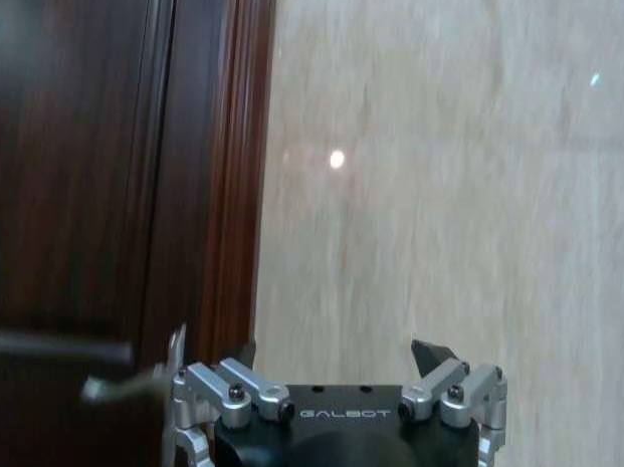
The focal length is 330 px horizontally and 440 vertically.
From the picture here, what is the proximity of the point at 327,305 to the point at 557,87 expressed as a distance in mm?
314

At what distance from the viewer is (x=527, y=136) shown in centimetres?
35.4

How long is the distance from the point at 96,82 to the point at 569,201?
2.058ft

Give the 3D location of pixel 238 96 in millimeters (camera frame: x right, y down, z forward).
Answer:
(-85, -120, 383)

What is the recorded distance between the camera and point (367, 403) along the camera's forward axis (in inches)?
5.38

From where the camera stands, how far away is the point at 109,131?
479 mm

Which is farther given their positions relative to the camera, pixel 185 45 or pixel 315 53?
pixel 185 45

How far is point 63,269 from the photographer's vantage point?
459 mm

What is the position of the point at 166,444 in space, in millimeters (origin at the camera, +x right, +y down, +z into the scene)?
(-187, 204, 417)

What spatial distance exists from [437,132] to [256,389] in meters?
0.312

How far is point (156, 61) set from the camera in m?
0.484

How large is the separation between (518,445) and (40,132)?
2.240ft

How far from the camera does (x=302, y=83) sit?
0.392 m

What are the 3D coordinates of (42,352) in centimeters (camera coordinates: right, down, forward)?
(-36.9, 12.2, 44.9)

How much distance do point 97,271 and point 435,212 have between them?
0.448 meters

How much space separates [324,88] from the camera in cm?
38.8

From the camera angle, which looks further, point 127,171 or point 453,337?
point 127,171

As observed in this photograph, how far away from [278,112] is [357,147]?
0.327ft

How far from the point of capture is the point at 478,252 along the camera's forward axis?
1.128ft

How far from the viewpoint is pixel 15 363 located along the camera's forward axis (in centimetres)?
45.0

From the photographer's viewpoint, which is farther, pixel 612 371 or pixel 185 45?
pixel 185 45
